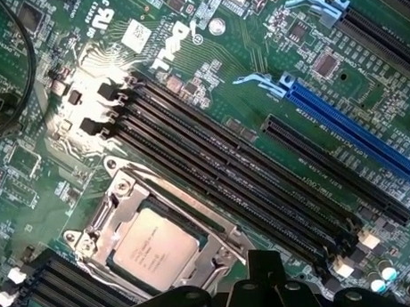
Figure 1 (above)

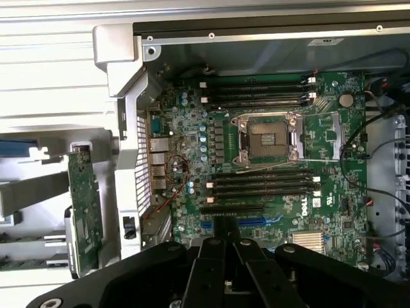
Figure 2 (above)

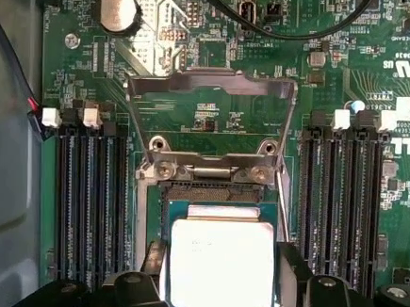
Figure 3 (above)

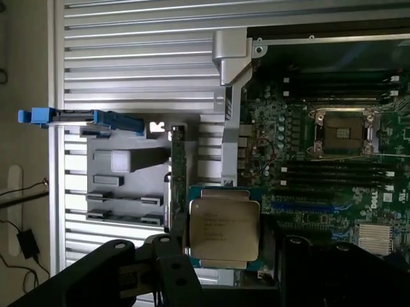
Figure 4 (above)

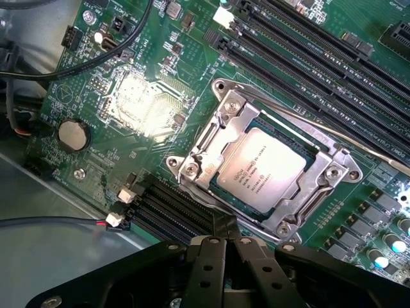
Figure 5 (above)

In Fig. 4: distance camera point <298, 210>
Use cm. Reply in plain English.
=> I'd say 40.1 centimetres.
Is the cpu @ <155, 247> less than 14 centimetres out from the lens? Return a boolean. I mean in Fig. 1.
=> false
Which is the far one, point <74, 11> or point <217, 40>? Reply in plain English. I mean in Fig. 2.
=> Point <74, 11> sits farther back.
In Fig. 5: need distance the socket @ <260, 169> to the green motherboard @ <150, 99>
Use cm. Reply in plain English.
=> 7.9 centimetres
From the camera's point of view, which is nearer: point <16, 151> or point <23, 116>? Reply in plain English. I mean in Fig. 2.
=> Point <16, 151> is nearer the lens.
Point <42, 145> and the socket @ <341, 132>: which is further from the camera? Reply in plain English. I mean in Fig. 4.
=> I think point <42, 145>.
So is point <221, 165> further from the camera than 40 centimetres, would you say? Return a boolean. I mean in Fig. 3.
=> false
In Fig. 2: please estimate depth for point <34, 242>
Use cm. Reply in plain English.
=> Estimated at 35.4 centimetres.
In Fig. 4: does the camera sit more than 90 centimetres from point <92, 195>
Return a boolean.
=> false
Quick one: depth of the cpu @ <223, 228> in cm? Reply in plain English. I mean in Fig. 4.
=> Maybe 13.6 centimetres.
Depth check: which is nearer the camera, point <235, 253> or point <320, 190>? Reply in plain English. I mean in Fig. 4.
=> That would be point <235, 253>.
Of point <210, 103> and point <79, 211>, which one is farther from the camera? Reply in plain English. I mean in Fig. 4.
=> Point <79, 211>.
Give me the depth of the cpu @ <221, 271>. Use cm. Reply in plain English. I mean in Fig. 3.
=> That's 13.9 centimetres.
